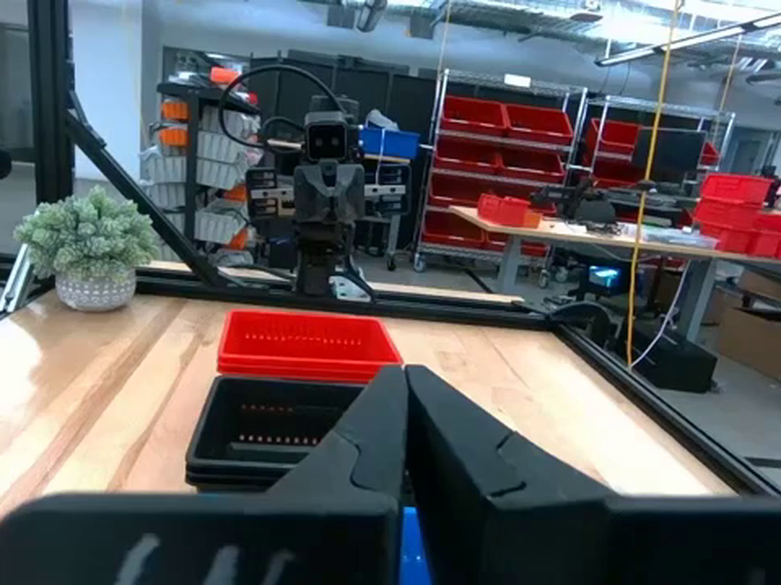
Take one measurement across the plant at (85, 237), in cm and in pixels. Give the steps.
Real size ~ 9.8 cm
Edges: (72, 197), (98, 277)
Apparent size = sqrt((98 - 72)**2 + (277 - 197)**2) = 84 px
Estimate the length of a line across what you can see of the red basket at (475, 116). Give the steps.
Real size ~ 53.7 cm
Edges: (442, 112), (507, 119)
Apparent size = sqrt((507 - 442)**2 + (119 - 112)**2) = 65 px
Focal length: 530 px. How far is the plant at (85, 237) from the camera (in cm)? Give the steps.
Distance = focal length * real size / apparent size = 530 * 9.8 / 84 = 61.8 cm
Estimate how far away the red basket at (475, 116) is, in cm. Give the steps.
Distance = focal length * real size / apparent size = 530 * 53.7 / 65 = 437.9 cm
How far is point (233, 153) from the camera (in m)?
2.640
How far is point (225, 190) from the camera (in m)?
2.678
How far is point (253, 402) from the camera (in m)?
0.394
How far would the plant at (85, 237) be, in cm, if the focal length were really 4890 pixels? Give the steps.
Distance = focal length * real size / apparent size = 4890 * 9.8 / 84 = 570.5 cm
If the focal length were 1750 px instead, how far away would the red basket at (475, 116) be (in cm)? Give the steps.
Distance = focal length * real size / apparent size = 1750 * 53.7 / 65 = 1445.8 cm
